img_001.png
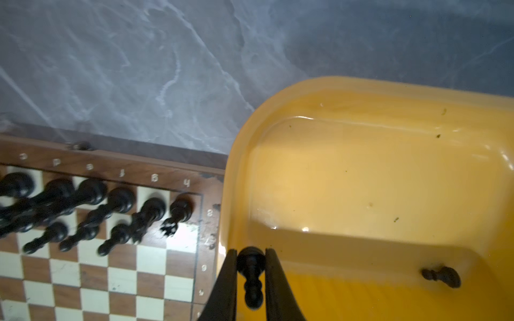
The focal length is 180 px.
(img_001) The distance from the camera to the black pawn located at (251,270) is 0.083 m.
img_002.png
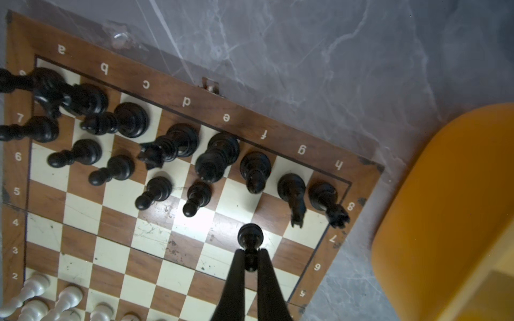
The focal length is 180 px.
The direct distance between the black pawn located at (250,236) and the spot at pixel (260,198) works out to 0.026 m.
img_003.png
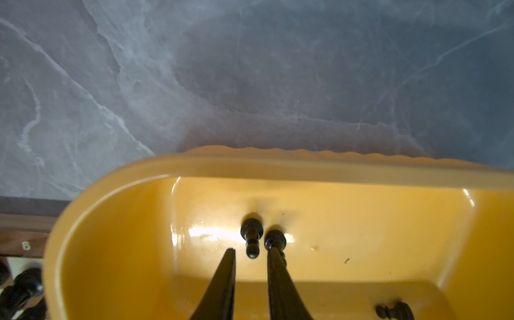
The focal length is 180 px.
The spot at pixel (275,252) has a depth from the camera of 0.087 m.
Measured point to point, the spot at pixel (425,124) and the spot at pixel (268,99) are 0.105 m apart.
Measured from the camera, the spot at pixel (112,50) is 0.100 m away.
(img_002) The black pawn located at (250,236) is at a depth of 0.104 m.
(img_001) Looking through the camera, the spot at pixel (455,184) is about 0.154 m away.
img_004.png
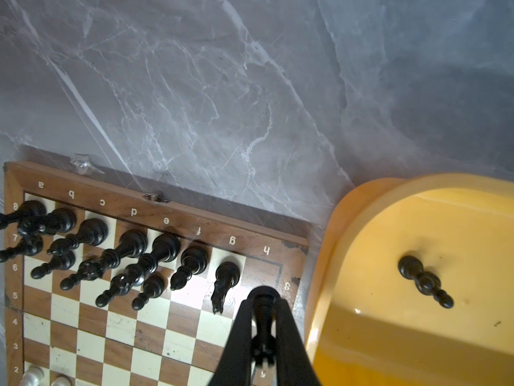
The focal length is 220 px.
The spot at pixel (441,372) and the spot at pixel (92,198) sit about 0.300 m from each other.
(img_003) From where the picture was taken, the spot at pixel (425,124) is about 0.118 m away.
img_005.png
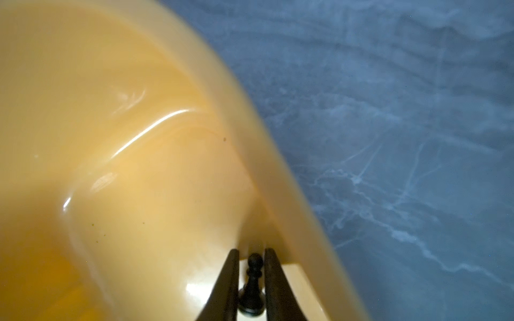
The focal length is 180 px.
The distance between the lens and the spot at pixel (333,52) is 0.083 m.
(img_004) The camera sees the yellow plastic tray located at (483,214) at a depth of 0.143 m.
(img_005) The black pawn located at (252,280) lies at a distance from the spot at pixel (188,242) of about 0.040 m.
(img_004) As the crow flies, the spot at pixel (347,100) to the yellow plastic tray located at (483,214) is 0.118 m.
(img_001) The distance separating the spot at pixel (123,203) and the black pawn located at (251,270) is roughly 0.112 m.
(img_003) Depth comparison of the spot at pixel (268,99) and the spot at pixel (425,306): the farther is the spot at pixel (425,306).
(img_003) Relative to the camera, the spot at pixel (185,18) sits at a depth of 0.097 m.
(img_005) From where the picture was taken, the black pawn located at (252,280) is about 0.087 m away.
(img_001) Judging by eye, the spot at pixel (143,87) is 0.143 m from the camera.
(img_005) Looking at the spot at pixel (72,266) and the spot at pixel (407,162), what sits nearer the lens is the spot at pixel (407,162).
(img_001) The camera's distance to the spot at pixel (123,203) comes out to 0.137 m.
